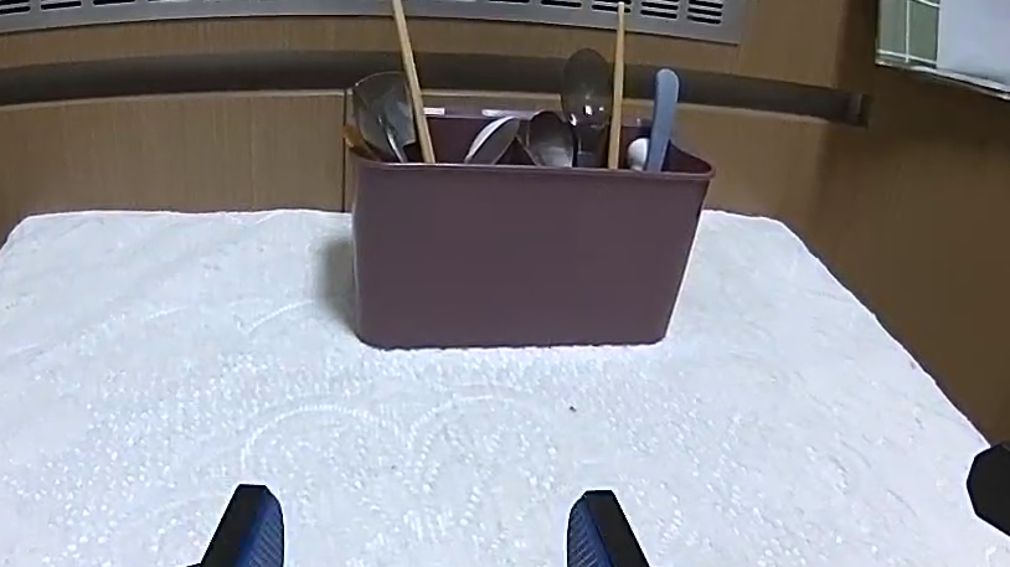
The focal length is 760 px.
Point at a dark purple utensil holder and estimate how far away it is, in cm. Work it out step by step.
Pixel: (463, 253)
Edge pixels: (355, 254), (691, 243)
Size in the image = sqrt((691 - 355)^2 + (254 - 243)^2) = 336 px
Real size: about 17.8 cm
Depth = focal length * real size / size in the image = 760 * 17.8 / 336 = 40.3 cm
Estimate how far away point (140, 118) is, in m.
0.49
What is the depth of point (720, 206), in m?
0.59
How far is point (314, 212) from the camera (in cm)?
53.9
